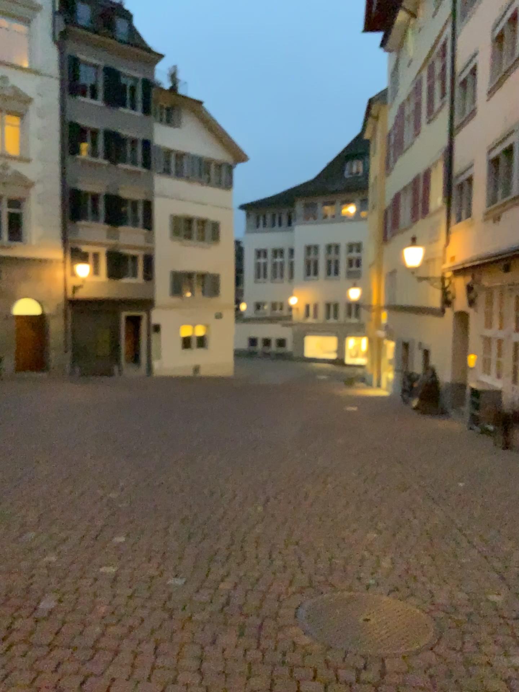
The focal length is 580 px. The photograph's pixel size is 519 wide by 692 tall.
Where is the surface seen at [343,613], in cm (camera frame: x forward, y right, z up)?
(309, 45, -147)

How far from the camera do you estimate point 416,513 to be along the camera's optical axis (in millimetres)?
4992

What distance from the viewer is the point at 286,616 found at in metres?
3.02

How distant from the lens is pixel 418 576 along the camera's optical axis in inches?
145

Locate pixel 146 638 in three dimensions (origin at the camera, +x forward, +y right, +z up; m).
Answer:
(2.72, -0.53, -1.40)

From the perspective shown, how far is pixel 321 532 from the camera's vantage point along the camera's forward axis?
446 centimetres

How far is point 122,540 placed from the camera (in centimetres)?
404

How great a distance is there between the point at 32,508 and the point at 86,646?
229cm

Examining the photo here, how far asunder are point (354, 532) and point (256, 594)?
4.70 feet

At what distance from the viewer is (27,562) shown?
355 cm

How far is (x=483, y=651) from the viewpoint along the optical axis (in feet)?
9.07

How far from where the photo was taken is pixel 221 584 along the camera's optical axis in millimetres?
3391

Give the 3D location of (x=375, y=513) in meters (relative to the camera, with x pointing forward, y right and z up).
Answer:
(4.97, 1.01, -1.50)

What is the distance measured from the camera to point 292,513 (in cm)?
491
